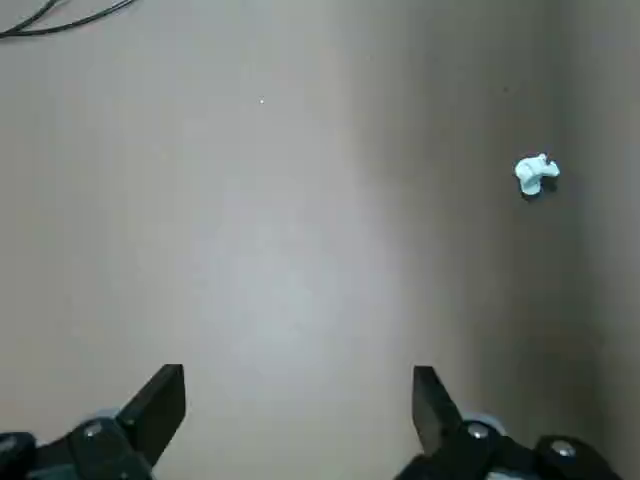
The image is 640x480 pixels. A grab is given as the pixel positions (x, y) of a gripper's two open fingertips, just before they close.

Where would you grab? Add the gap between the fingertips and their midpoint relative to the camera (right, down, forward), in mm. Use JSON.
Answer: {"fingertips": [[505, 178], [562, 160]], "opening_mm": 80, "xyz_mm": [296, -106, 536]}

